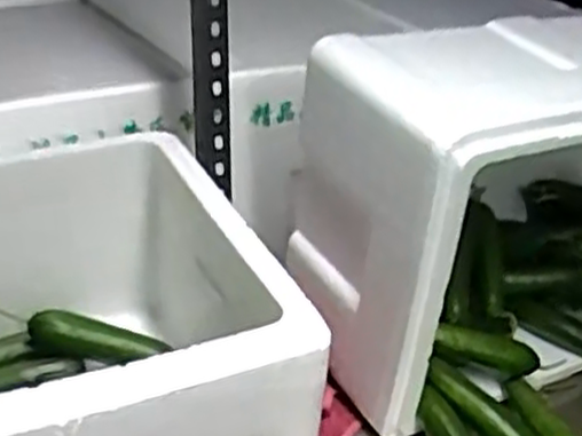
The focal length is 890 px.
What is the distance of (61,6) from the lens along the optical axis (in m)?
1.022

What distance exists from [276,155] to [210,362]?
1.399 feet

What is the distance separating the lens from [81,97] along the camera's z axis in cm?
79.2

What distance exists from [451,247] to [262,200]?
1.119 feet

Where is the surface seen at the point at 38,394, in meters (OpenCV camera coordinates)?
(-0.138, 0.097, 0.496)

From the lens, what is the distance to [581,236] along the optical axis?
867 mm

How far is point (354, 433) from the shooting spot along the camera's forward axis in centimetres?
77.5

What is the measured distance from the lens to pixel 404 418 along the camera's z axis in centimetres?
75.0

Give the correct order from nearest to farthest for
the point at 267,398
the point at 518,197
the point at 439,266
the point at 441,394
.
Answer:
the point at 267,398, the point at 439,266, the point at 441,394, the point at 518,197

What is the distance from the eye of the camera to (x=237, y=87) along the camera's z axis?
0.867m

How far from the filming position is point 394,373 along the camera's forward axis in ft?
2.371

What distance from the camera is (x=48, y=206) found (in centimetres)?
73.4

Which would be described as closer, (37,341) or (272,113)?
(37,341)

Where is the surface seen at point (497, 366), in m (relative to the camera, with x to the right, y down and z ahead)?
(0.186, 0.134, 0.784)

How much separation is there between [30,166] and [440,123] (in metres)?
0.320

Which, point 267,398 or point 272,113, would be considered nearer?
point 267,398

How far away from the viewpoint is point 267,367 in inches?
21.04

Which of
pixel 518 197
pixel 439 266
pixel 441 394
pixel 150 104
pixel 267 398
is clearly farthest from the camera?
pixel 518 197

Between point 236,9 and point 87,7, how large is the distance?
193 mm

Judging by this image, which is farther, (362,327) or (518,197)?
(518,197)

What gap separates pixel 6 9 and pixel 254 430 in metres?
0.633

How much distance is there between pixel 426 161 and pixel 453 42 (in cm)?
19.3

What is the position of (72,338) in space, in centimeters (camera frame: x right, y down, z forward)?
(-17.9, 10.0, 74.8)
